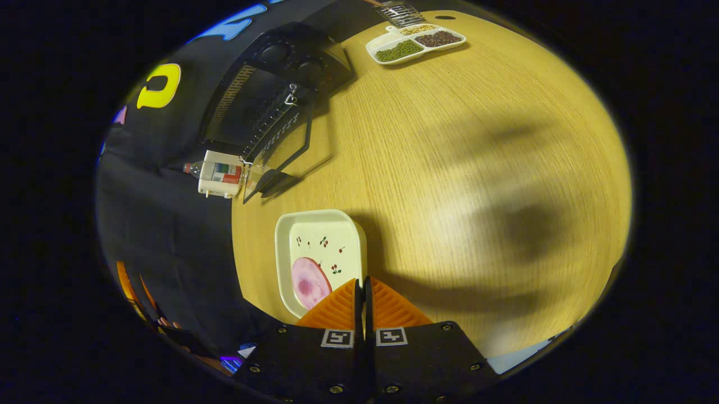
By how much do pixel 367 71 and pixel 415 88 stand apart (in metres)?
0.113

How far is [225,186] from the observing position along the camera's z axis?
455 mm

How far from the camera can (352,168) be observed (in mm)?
203

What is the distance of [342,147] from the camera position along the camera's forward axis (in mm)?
218

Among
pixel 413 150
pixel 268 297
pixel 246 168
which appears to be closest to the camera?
pixel 413 150

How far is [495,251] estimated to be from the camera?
0.105m

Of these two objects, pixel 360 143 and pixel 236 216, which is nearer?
pixel 360 143

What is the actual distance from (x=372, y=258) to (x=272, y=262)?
0.243 meters

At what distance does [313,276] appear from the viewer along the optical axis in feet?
0.619

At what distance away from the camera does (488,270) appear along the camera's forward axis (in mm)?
105

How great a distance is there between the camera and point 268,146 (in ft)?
0.940

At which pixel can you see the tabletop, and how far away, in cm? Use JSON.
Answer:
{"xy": [460, 169], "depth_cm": 12.9}

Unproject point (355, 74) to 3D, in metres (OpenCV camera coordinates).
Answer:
(-0.009, -0.249, 0.223)

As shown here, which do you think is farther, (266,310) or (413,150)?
(266,310)

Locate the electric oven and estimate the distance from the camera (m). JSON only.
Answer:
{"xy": [270, 95], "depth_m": 0.289}

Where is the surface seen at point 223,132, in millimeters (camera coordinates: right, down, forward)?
(-321, -196, 295)

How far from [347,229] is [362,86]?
0.227 metres

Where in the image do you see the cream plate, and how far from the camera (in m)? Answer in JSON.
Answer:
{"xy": [320, 252], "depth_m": 0.192}

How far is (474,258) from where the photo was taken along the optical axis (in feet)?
0.376

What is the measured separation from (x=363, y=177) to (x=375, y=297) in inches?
5.32
